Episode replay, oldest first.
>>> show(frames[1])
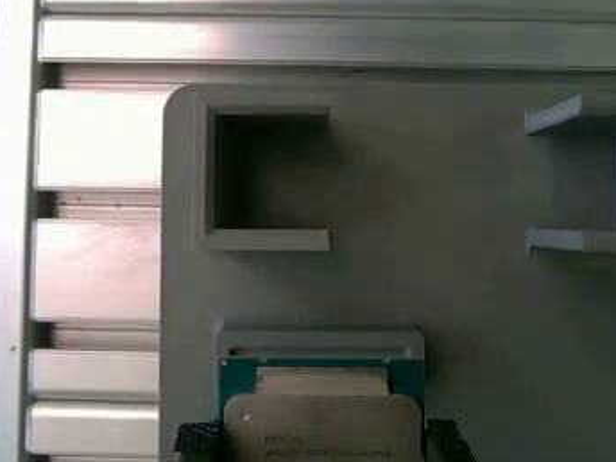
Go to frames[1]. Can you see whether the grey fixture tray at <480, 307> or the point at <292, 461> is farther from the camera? grey fixture tray at <480, 307>
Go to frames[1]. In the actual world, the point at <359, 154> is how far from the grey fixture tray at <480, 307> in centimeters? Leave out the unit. 5.7
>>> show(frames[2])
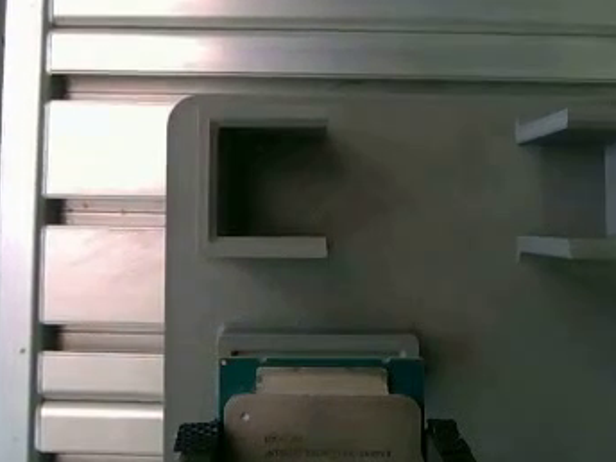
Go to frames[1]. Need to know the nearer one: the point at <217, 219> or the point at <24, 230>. point at <217, 219>
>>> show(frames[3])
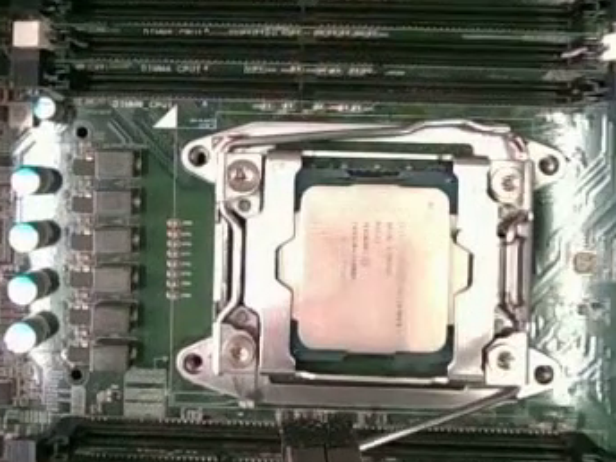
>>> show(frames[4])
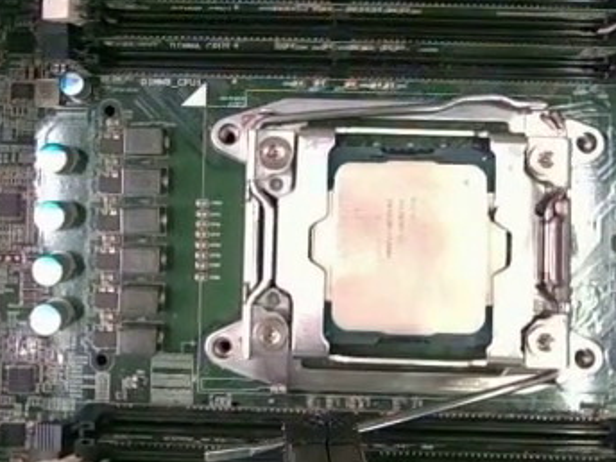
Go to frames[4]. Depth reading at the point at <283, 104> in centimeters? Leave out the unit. 18.5
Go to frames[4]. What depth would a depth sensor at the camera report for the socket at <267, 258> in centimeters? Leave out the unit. 18.3
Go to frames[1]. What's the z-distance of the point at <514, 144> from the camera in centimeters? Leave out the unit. 21.2
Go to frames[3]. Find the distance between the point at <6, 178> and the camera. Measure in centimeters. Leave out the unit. 19.0
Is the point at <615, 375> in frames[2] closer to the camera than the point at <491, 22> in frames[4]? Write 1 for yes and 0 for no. 0
